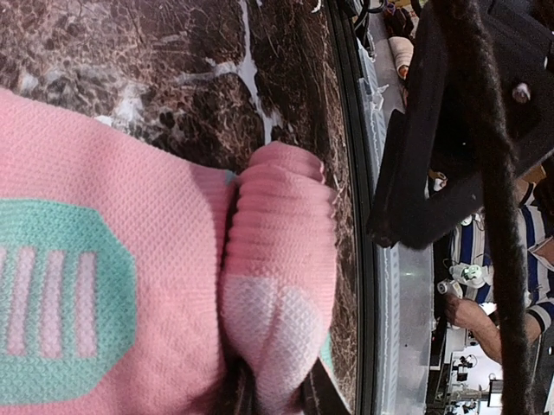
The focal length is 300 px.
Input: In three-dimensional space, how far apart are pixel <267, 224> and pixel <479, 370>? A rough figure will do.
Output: 359 cm.
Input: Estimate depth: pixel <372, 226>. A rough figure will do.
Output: 12 cm.
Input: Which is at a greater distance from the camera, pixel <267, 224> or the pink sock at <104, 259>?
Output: Pixel <267, 224>.
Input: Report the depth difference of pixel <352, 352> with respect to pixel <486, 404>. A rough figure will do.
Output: -186 cm.
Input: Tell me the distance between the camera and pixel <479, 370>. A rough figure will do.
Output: 230 cm.
